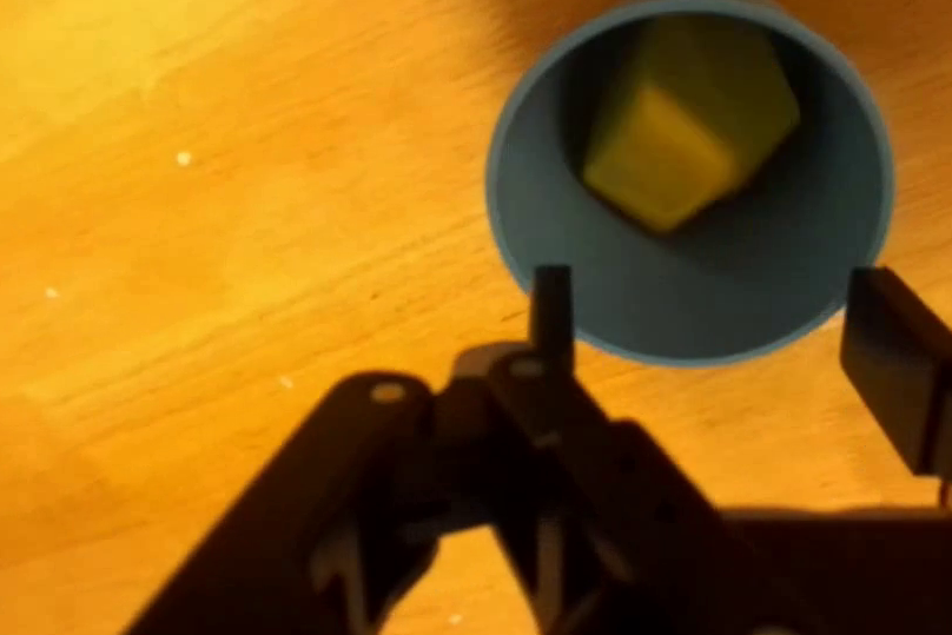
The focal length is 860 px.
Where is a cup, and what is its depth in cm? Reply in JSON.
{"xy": [526, 178], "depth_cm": 19.8}
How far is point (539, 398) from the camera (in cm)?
11.3
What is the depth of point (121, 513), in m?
0.361
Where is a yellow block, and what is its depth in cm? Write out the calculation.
Position in the image: (669, 159)
Edge pixels: (617, 72), (760, 169)
Size in the image = √((760 − 617)² + (169 − 72)²) = 173 px
Physical size ≈ 4.3 cm
Depth = focal length × physical size / size in the image = 860 × 4.3 / 173 = 21.4 cm
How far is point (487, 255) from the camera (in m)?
0.274
